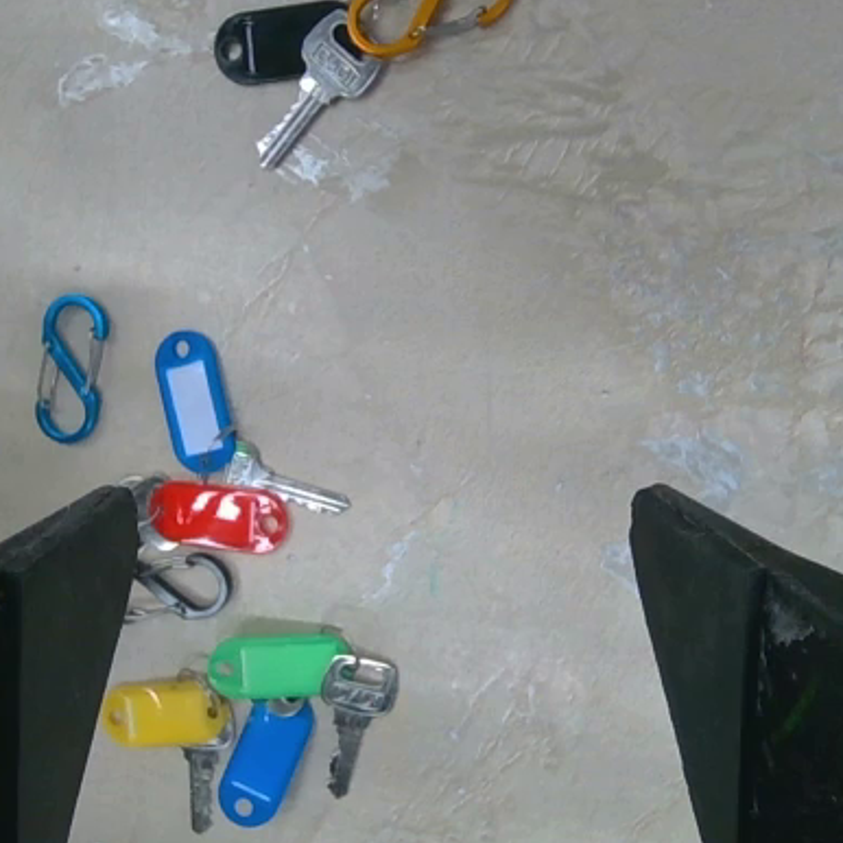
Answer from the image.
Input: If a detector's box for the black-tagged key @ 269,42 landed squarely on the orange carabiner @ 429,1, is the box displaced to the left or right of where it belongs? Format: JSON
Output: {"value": "right"}
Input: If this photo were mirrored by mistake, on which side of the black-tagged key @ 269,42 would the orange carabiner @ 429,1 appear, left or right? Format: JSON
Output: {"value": "left"}
